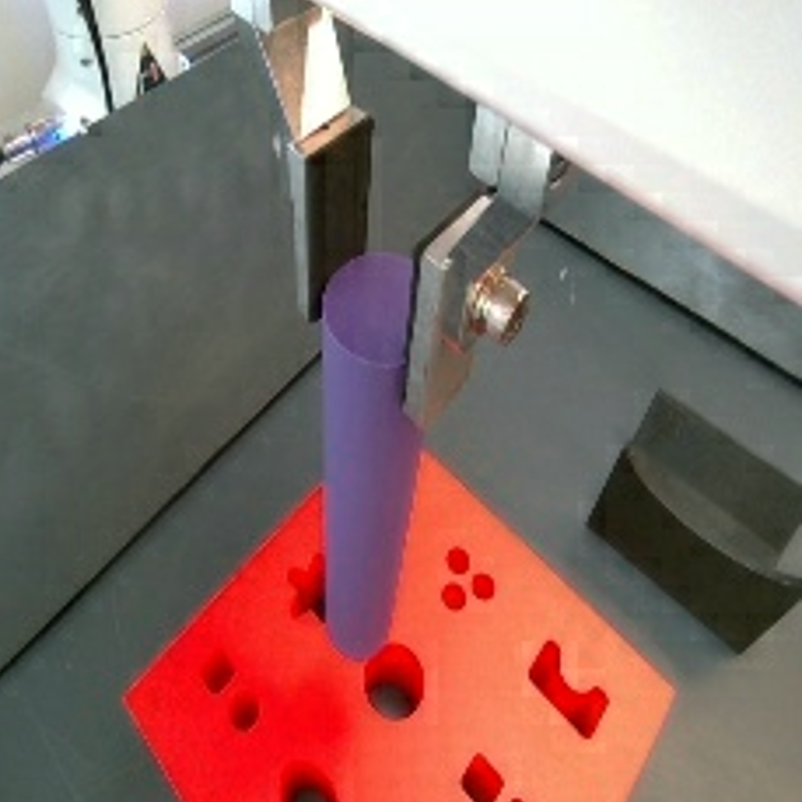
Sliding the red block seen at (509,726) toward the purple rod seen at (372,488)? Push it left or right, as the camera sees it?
left
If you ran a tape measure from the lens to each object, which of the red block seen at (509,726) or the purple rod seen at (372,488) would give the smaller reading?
the purple rod
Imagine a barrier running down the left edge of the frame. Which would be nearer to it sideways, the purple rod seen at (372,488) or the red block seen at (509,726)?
the purple rod
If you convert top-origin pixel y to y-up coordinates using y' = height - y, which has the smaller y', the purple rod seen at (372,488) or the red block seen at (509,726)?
the red block
